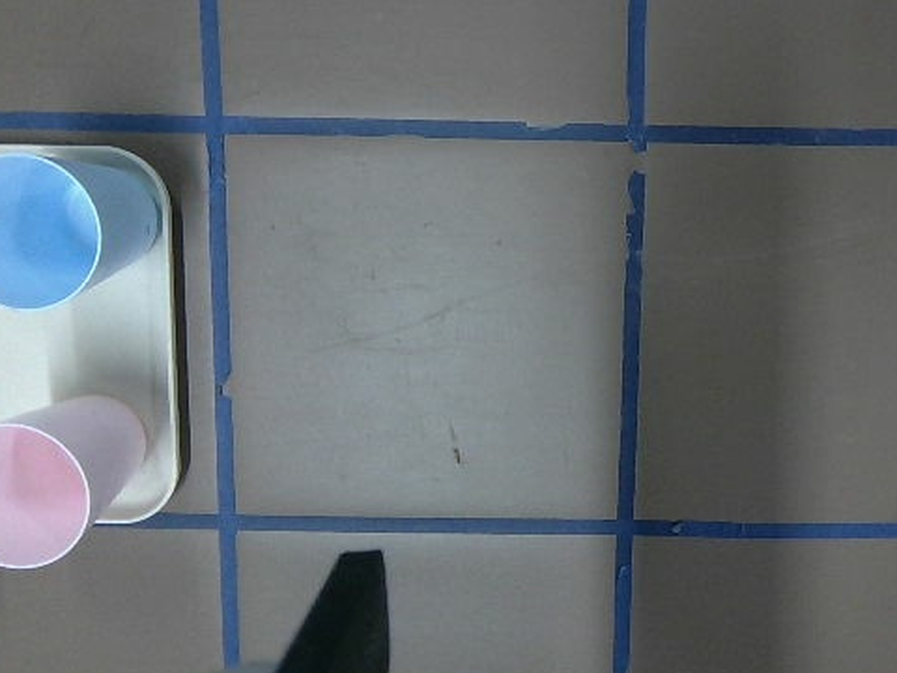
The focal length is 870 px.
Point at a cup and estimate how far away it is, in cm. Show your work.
Location: (56, 492)
Opposite edges: (60, 402), (60, 558)
Apparent size = 558 − 402 = 156 px
True size ≈ 8.3 cm
Depth = focal length × true size / apparent size = 870 × 8.3 / 156 = 46.3 cm
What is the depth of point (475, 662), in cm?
54.1
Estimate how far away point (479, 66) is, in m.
0.489
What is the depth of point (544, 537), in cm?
53.1
